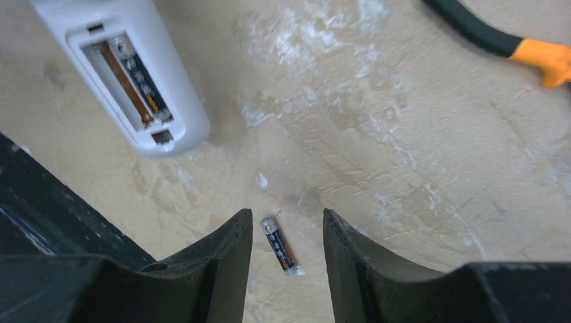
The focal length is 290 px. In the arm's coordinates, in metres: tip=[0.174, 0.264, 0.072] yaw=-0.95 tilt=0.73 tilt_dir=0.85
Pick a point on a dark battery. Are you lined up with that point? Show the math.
Dark battery: at (268, 223)
Going straight down, the gripper lands at: (304, 194)
Gap right in the picture ≈ -0.026 m
Gap up in the picture ≈ -0.022 m
Picture right, in the arm's axes = (cos(yaw), sin(yaw)) = (cos(-0.95), sin(-0.95)) = (0.582, -0.813)
Picture up, in the arm's axes = (-sin(yaw), cos(yaw)) = (0.813, 0.582)
Move = gap right × picture right + gap up × picture up = -0.026 × (0.582, -0.813) + (-0.022) × (0.813, 0.582) = (-0.033, 0.008) m
New position = tip + move = (0.174, 0.264) + (-0.033, 0.008) = (0.141, 0.272) m
Distance to move = √((-0.033)² + 0.008²) = 0.034 m
Lined up (within 0.02 m)? 0.034 ≥ 0.02, so no
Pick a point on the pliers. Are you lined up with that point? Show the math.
Pliers: at (542, 54)
Going straight down, the gripper lands at: (304, 194)
Gap right in the picture ≈ 0.129 m
Gap up in the picture ≈ 0.085 m
Picture right, in the arm's axes = (cos(yaw), sin(yaw)) = (cos(-0.95), sin(-0.95)) = (0.582, -0.813)
Picture up, in the arm's axes = (-sin(yaw), cos(yaw)) = (0.813, 0.582)
Move = gap right × picture right + gap up × picture up = 0.129 × (0.582, -0.813) + 0.085 × (0.813, 0.582) = (0.144, -0.055) m
New position = tip + move = (0.174, 0.264) + (0.144, -0.055) = (0.318, 0.209) m
Distance to move = √(0.144² + (-0.055)²) = 0.154 m
Lined up (within 0.02 m)? 0.154 ≥ 0.02, so no
